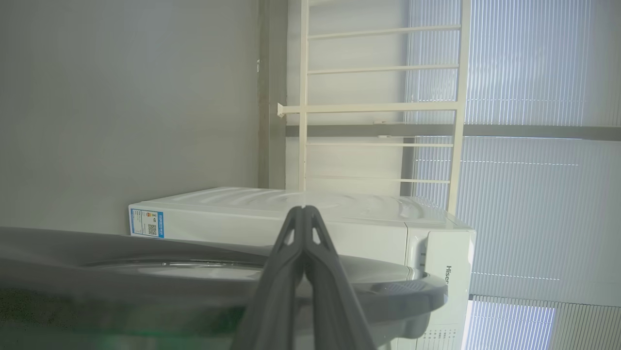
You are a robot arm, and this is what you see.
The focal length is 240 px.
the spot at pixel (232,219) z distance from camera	51.1 centimetres
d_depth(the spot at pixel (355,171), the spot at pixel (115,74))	65.5 centimetres
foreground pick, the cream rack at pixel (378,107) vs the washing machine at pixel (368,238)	the washing machine
